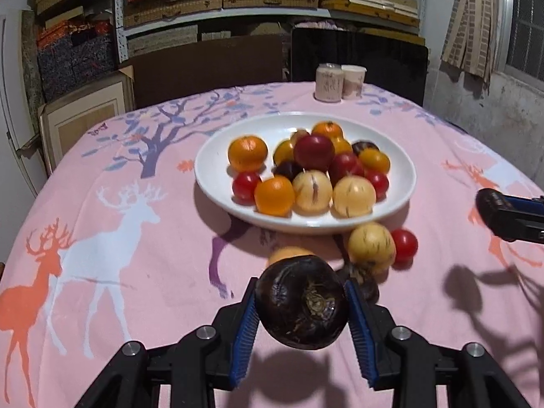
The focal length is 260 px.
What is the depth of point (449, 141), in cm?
43.2
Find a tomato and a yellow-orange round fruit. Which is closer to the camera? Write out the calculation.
Tomato: at (245, 182), depth ~ 23.9 cm
Yellow-orange round fruit: at (247, 152), depth ~ 27.2 cm
Depths: 23.9 < 27.2
Answer: tomato
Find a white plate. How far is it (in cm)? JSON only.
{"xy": [273, 128], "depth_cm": 36.8}
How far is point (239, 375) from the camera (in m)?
0.069
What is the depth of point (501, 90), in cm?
101.8
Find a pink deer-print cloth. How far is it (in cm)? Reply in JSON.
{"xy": [144, 257], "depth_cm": 20.2}
